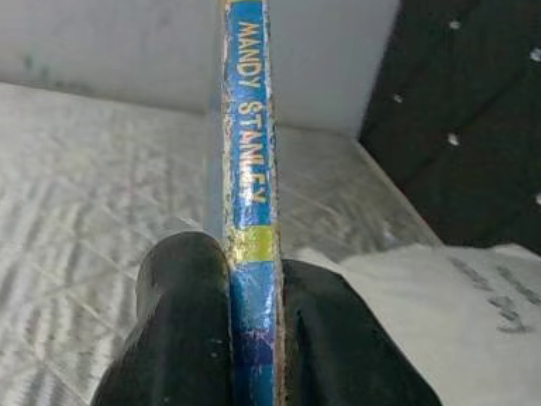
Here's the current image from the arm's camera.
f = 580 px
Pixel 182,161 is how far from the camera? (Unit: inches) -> It's about 45.1 in away.
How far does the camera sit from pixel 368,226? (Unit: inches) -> I'd say 42.4 in.
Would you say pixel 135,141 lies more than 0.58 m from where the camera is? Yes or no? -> Yes
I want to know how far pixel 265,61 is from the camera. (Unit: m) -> The camera is 0.111 m from pixel 265,61.
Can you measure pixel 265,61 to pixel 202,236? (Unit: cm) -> Around 3.9 cm, point to point.
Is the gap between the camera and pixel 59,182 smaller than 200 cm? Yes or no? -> Yes
